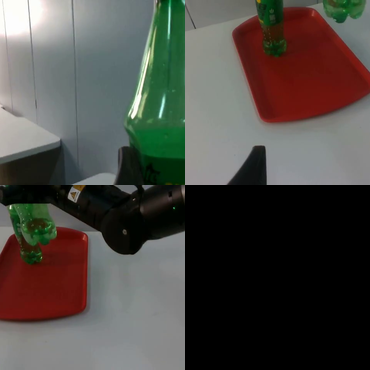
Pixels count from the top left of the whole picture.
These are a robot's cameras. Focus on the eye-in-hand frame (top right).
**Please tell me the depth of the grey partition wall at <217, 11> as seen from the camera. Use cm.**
69.6

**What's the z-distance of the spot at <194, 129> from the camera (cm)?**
47.8

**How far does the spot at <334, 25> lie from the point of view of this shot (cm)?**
66.8

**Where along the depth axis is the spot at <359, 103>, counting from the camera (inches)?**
19.2

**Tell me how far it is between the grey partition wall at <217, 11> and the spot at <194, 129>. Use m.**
0.380

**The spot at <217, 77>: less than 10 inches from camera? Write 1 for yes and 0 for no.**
0

